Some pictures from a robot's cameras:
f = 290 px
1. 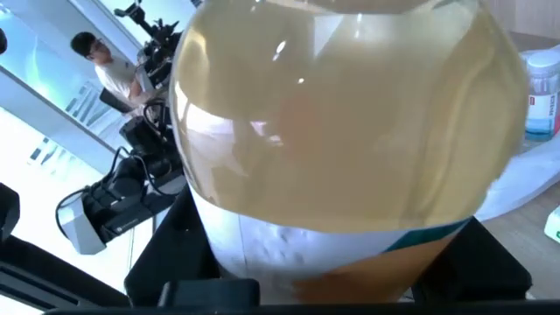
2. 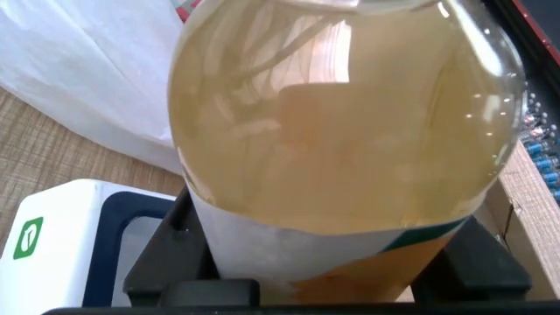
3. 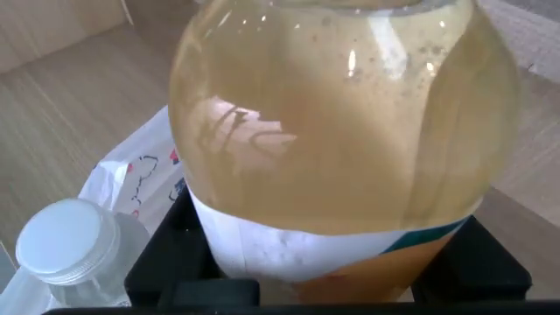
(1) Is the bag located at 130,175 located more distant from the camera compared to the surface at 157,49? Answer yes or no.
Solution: no
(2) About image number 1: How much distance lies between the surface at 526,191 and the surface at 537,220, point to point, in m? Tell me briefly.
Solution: approx 0.048m
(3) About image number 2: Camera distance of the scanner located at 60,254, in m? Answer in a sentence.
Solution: I'd estimate 0.118m.
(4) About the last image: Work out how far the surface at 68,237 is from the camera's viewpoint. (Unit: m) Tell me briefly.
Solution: Maybe 0.133m.
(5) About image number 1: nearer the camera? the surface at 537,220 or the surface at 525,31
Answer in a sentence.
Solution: The closer one is the surface at 537,220.
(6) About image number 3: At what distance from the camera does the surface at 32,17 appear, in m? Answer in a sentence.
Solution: It's 0.433m away.
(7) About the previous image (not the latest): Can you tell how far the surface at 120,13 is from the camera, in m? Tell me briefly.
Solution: About 0.130m.
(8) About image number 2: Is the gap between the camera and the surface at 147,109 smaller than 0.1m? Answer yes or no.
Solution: no
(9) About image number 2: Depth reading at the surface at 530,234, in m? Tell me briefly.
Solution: Looks like 0.216m.
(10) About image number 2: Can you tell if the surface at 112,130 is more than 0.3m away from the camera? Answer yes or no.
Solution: no
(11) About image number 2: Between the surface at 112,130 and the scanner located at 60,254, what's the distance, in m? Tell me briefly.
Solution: Around 0.078m, point to point.
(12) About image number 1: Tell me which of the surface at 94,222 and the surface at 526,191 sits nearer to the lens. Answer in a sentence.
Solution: That's the surface at 526,191.
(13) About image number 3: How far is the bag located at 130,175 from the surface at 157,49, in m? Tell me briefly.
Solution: ~0.324m
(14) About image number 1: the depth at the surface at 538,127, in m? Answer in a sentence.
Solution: It's 0.435m away.
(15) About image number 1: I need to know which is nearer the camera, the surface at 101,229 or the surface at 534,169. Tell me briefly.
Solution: the surface at 534,169
